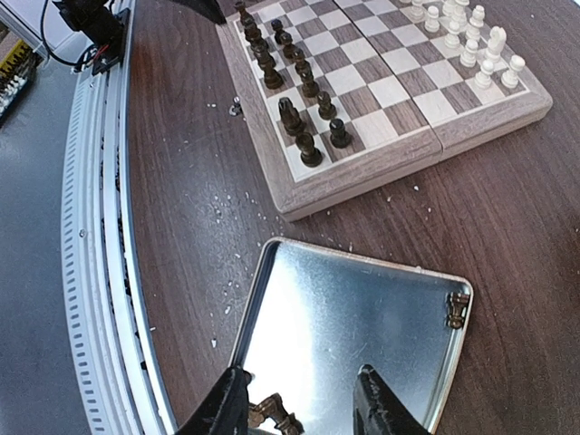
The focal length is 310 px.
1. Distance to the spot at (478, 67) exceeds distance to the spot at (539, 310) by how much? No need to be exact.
2 inches
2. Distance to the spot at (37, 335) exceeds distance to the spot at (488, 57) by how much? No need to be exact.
2 inches
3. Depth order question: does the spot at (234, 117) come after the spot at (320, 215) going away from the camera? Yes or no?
Yes
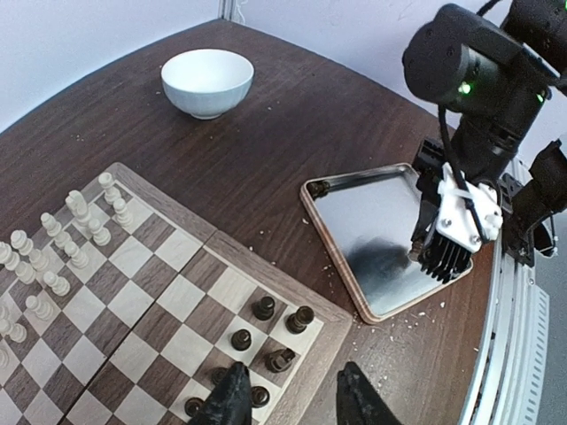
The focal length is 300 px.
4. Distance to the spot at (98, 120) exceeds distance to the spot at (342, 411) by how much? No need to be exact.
10 inches
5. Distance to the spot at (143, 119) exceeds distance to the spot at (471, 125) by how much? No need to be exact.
6 inches
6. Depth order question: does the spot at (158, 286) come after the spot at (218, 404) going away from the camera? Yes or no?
Yes
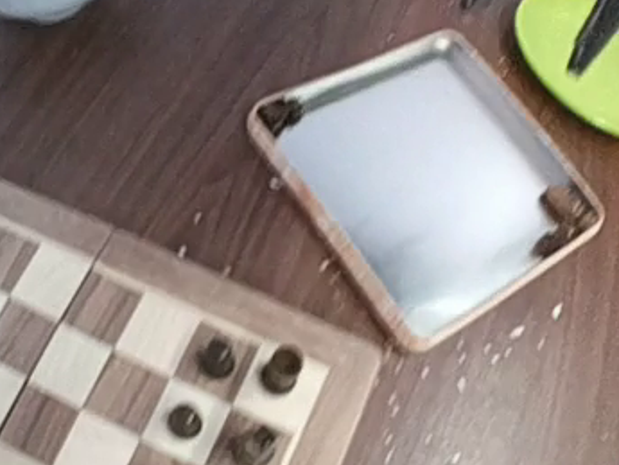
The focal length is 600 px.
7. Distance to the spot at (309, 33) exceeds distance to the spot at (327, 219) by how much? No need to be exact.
3 inches
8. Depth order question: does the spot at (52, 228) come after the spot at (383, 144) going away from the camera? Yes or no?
No
